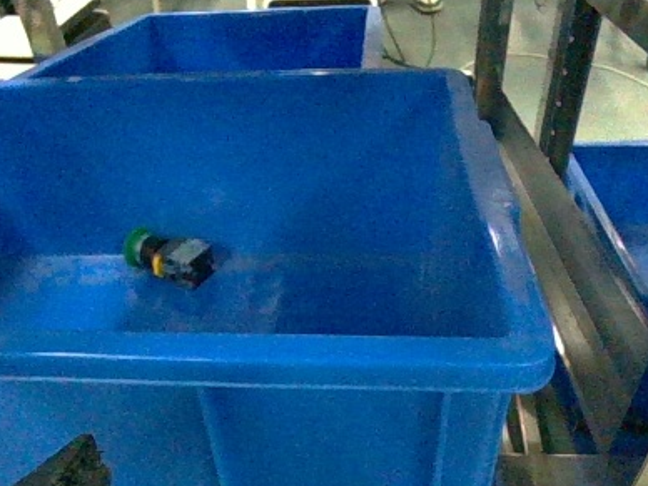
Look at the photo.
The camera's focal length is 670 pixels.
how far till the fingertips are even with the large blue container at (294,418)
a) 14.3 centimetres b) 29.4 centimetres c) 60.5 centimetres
a
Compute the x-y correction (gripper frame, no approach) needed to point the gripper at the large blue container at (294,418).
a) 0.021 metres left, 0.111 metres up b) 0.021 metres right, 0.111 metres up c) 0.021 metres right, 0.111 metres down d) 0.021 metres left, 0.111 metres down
d
